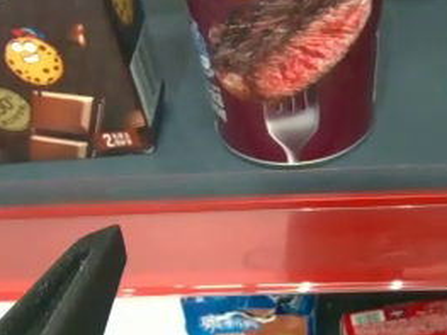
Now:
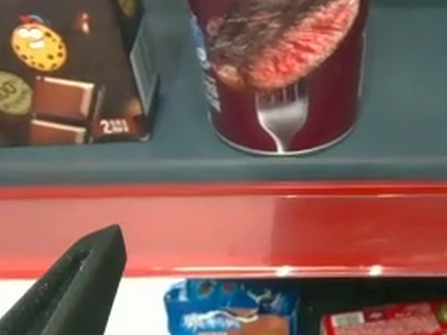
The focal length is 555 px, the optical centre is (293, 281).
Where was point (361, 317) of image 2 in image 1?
[381, 315]
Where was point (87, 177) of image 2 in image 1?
[90, 194]
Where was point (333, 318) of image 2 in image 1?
[353, 317]
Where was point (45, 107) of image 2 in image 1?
[44, 123]
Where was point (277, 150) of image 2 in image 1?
[288, 161]
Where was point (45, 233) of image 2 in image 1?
[49, 253]
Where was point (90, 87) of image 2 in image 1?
[90, 100]
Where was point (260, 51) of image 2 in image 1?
[266, 58]
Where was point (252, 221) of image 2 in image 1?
[266, 237]
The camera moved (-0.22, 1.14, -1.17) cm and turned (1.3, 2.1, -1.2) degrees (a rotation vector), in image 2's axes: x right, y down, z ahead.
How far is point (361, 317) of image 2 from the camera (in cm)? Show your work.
Match in image 1: (381, 315)
Lens distortion: small
With the camera's turn undone = (381, 315) rotated by (-1.3, -2.1, 1.2) degrees = (360, 329)
Parallax in y = 329 - 317 = 12 px
Pixels from centre = 329 - 281 = 48 px
Depth = (focal length * move down - pixels from centre * move ahead) / parallax = (555 * 1.14 - 48 * (-1.17)) / 12 = (632.7 - (-56.16)) / 12 = 688.86 / 12 = 57.4 cm
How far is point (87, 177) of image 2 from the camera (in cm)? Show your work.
Match in image 1: (90, 194)
Lens distortion: small
With the camera's turn undone = (90, 194) rotated by (-1.3, -2.1, 1.2) degrees = (69, 201)
Parallax in y = 201 - 177 = 24 px
Pixels from centre = 201 - 281 = -80 px
Depth = (focal length * move down - pixels from centre * move ahead) / parallax = (555 * 1.14 - (-80) * (-1.17)) / 24 = (632.7 - 93.6) / 24 = 539.1 / 24 = 22.5 cm
